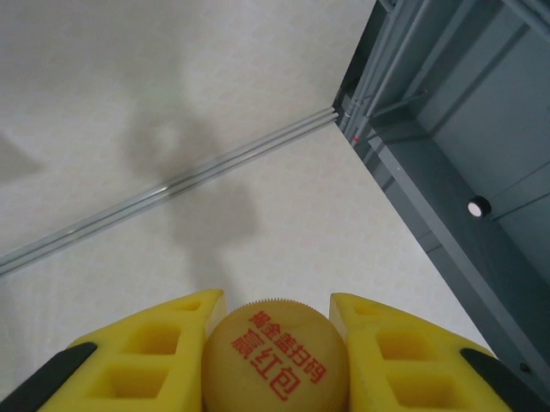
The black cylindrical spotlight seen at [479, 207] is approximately 13.2 centimeters in width.
